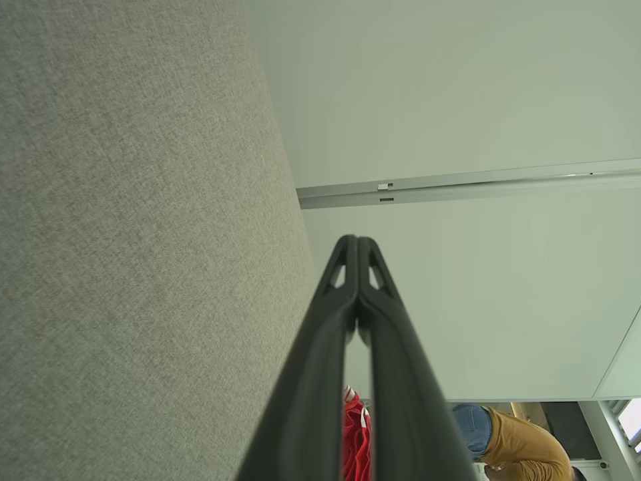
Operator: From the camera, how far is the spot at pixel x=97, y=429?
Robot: About 13.8cm.
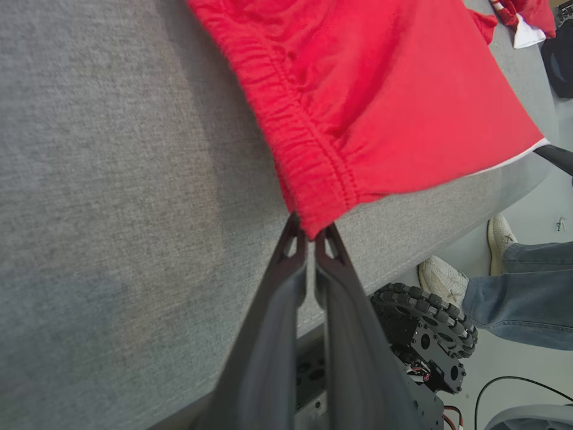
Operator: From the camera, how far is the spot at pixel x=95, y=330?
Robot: About 10.1cm.
